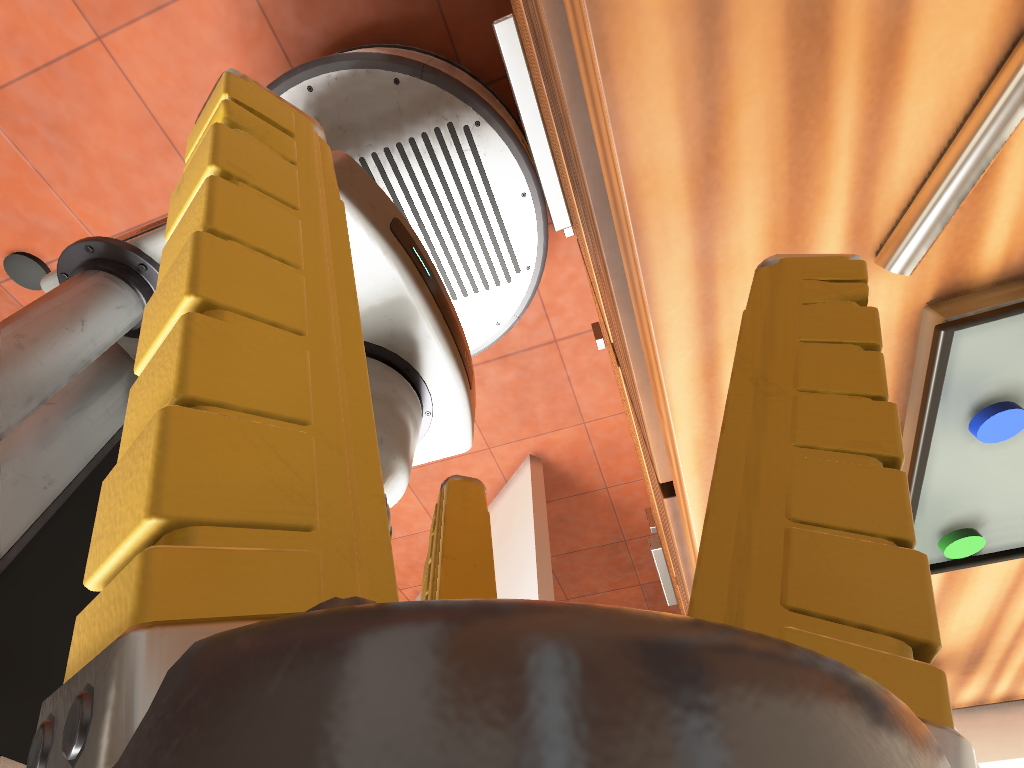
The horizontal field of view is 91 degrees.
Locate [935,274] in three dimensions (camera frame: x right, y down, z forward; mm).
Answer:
(202, -52, 241)

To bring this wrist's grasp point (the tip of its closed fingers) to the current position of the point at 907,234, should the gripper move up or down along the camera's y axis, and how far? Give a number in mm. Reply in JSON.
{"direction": "up", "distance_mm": 50}

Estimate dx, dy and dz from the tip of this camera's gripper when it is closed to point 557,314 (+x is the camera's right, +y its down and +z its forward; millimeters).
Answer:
(114, -160, 1134)

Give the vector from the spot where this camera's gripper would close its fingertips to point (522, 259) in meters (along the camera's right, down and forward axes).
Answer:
(0.018, -0.213, 0.784)

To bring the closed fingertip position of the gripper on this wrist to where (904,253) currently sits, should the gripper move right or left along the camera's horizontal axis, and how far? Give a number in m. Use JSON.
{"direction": "right", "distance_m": 0.170}

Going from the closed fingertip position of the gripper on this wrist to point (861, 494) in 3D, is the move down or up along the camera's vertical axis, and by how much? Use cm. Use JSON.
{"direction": "down", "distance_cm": 2.9}

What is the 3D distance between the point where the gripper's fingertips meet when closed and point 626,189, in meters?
0.12

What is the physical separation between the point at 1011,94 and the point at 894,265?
0.07 meters

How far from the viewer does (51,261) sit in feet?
3.82

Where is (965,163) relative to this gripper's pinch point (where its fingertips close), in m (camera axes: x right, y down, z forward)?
(0.177, -0.072, 0.063)

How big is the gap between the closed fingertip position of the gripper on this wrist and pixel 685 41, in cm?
13.6

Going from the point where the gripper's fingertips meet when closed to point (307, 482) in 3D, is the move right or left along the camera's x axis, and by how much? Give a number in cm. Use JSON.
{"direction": "left", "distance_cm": 2.2}

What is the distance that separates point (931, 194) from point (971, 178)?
1.3cm

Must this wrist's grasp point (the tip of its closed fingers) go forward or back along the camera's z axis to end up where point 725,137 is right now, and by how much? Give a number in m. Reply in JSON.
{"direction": "forward", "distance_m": 0.068}

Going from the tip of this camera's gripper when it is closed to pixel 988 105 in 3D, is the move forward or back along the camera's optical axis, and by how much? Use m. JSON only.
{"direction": "forward", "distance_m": 0.055}

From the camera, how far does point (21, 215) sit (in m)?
1.10

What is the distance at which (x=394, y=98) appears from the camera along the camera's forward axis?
0.76 metres

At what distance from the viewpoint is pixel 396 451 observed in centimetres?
41.8

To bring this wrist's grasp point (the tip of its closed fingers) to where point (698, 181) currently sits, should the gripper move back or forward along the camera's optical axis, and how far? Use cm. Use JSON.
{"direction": "forward", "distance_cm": 7.8}
